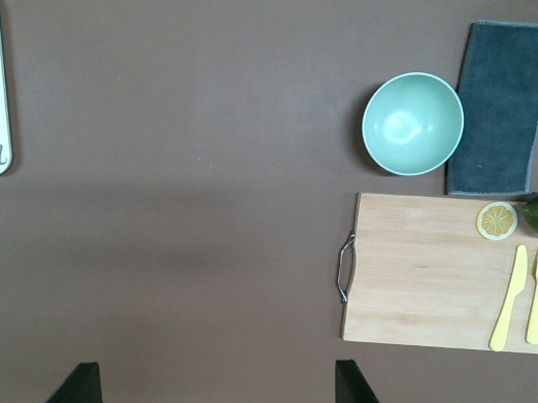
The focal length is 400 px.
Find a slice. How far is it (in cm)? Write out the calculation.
Position in the image: (498, 217)
Opposite edges: (482, 235), (512, 206)
Apparent size = √((512 − 482)² + (235 − 206)²) = 42 px
Real size ≈ 5.8 cm
Depth = focal length × real size / apparent size = 400 × 5.8 / 42 = 55.2 cm
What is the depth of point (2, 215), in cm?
61.5
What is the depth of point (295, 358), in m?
0.648
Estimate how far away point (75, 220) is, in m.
0.613
